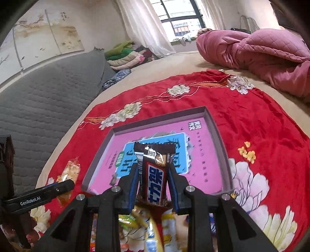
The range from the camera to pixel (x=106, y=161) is 0.31 m.
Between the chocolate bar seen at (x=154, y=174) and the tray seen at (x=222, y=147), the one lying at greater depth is the tray.
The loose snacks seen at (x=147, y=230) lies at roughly 0.13 m from the camera.
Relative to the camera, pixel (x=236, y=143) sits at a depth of 0.20 m.
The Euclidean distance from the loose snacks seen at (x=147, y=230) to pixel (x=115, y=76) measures 1.42 m.
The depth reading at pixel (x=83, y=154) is 0.36 m.
